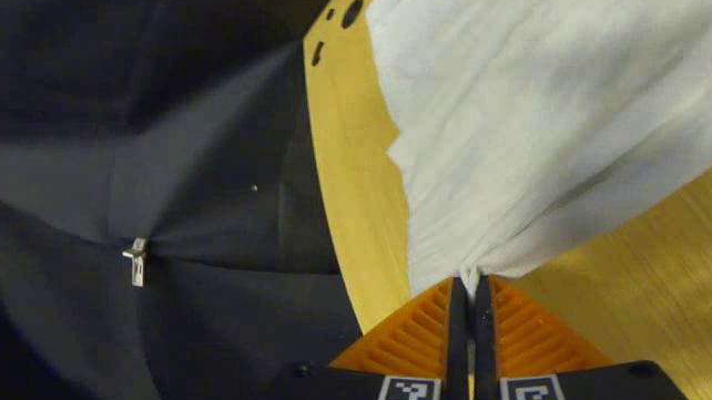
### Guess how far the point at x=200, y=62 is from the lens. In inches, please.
21.5

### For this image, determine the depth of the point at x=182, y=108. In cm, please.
58.9

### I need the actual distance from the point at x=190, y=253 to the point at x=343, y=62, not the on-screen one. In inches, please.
18.5

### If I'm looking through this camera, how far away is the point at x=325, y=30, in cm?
52.3

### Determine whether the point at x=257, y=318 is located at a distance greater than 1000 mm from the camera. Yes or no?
no

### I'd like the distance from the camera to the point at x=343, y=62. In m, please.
0.448

